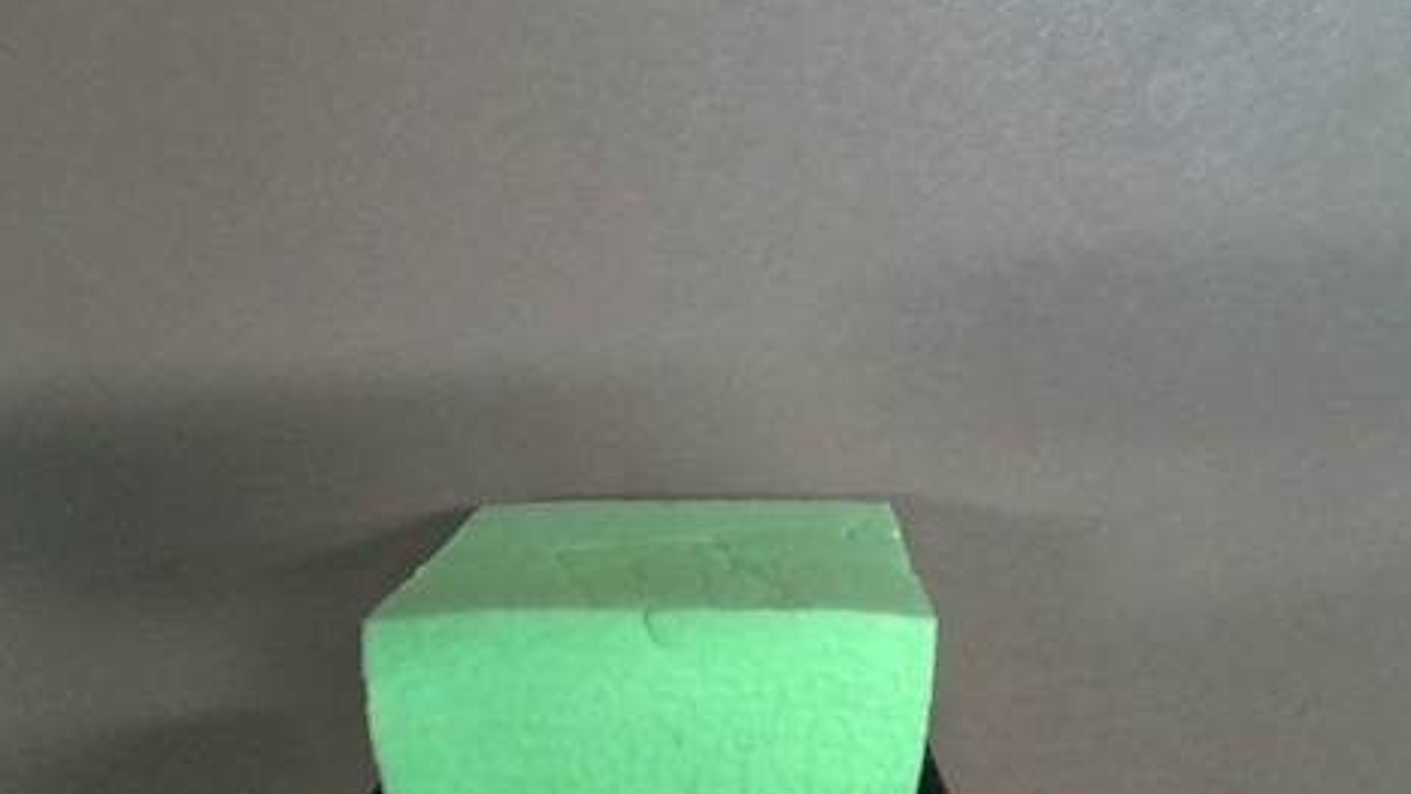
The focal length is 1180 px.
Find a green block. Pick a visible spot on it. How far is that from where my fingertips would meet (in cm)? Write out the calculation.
Where the fingertips would meet: pixel (674, 735), depth ≈ 16.4 cm
Green block: pixel (646, 713), depth ≈ 11.6 cm
Ahead = object depth - fingertip depth = 11.6 - 16.4 = -4.8 cm
Right of the fingertips ≈ 0.0 cm
Down from the fingertips ≈ -1.9 cm
Straight-line distance = √(ahead² + right² + down²) = √((-4.8)² + 0.0² + (-1.9)²) = 5.2 cm
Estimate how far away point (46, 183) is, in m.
0.181
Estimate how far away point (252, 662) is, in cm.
18.7
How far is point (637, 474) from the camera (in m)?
0.185
